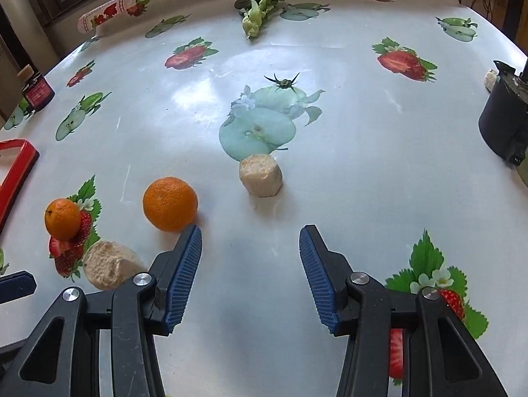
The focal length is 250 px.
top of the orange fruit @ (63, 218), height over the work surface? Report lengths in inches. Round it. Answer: 1
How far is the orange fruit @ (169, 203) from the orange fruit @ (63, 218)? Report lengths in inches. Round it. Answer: 4
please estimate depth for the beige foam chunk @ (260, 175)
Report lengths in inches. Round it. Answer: 6
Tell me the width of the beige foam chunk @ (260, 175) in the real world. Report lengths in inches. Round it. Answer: 1
